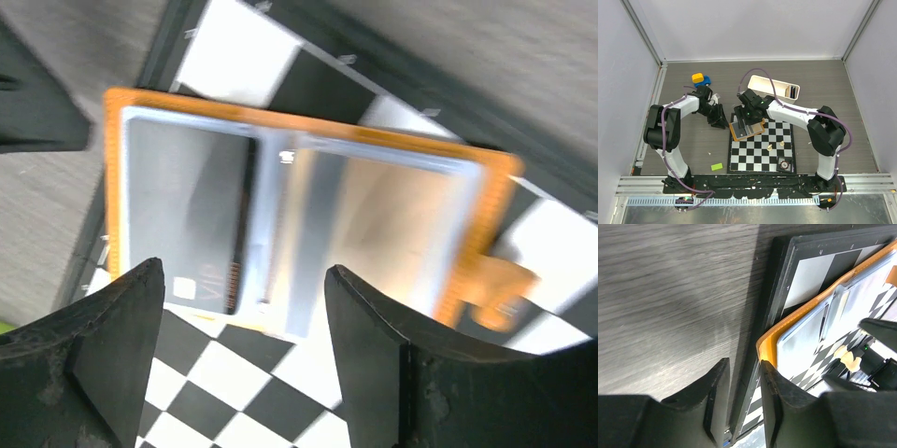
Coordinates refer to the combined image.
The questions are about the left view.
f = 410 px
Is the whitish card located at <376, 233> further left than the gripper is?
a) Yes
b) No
b
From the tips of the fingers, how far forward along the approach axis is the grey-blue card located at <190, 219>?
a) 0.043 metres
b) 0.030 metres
b
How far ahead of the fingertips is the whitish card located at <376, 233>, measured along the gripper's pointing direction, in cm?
1.5 centimetres.
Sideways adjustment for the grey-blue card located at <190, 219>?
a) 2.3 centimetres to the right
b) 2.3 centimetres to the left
b
